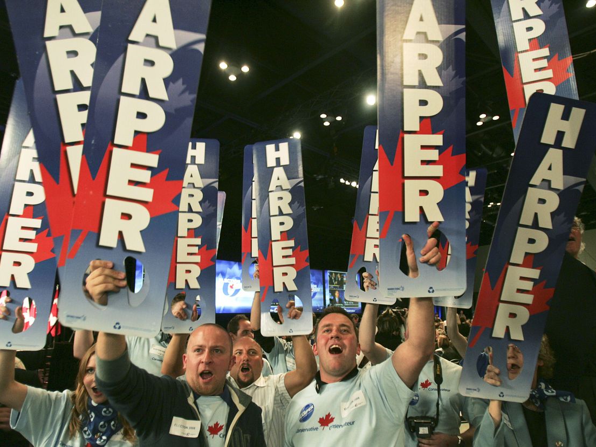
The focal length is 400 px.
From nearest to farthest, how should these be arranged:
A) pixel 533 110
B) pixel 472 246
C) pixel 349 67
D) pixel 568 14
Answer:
1. pixel 533 110
2. pixel 472 246
3. pixel 568 14
4. pixel 349 67

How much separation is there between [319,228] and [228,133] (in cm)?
584

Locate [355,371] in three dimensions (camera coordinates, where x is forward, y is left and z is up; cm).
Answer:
(214, -31, -79)

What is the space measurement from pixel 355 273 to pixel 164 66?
1909 millimetres

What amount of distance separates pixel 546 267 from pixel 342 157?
362 inches

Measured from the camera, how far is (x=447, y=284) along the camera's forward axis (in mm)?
1521

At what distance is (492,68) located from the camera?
6800 mm

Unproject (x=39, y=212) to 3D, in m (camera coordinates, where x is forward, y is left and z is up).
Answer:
(1.98, 1.31, 0.06)

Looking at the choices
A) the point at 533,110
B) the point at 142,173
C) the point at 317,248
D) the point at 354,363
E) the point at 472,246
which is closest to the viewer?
the point at 142,173

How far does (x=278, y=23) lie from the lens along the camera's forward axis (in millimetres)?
5795

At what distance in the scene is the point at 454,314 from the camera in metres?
2.82

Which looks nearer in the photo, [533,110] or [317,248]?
[533,110]

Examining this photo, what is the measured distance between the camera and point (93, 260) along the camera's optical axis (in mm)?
1181

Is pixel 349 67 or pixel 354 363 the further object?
pixel 349 67

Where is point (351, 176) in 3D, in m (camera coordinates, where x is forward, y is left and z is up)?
(11.17, -1.50, 1.31)

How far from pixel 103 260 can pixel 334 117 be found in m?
7.28

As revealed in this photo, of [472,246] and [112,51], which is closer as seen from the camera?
[112,51]

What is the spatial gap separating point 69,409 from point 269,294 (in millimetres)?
1316

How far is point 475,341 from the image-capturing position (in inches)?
63.1

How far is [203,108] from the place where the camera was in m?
7.84

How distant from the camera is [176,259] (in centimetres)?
280

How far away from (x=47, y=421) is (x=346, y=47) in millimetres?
6117

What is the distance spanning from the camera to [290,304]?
272cm
